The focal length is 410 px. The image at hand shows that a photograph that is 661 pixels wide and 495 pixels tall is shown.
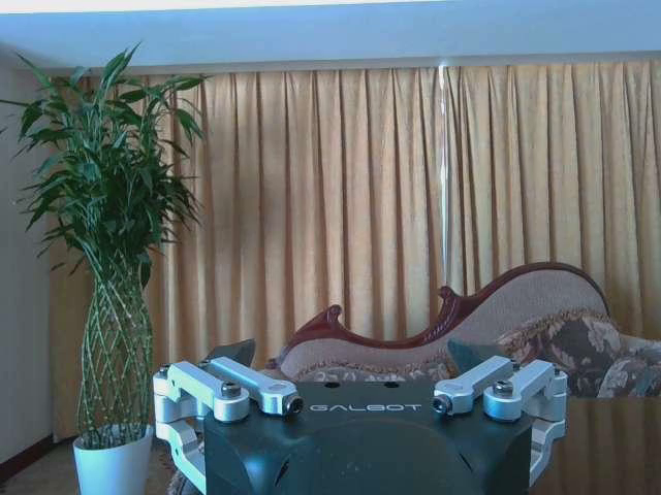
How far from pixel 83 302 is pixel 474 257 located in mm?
2462

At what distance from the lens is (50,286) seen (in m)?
2.513

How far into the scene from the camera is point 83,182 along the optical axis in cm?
175.8

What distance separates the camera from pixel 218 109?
2.579 meters

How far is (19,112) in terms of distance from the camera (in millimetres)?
2302

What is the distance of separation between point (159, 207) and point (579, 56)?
2.619 metres

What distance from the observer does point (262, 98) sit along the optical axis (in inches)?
101.76

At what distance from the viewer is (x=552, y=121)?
2607 mm

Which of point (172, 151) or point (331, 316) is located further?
point (172, 151)

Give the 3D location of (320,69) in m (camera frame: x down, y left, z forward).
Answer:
(-1.163, 0.067, 2.570)

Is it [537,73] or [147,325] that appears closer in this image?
[147,325]

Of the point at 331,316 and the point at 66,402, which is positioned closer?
the point at 331,316

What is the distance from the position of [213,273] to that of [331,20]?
156.7 cm

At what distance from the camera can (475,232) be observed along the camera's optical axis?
2.583 metres

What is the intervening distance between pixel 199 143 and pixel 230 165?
9.50 inches

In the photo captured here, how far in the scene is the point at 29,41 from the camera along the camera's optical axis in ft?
6.711

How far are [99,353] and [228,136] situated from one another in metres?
1.460

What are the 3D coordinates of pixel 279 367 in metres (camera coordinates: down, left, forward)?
(0.552, 0.249, 1.951)

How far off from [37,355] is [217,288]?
3.693 ft

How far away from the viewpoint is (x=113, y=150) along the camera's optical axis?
5.761 ft

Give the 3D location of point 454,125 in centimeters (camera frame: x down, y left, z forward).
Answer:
(-81.3, -78.8, 258.1)
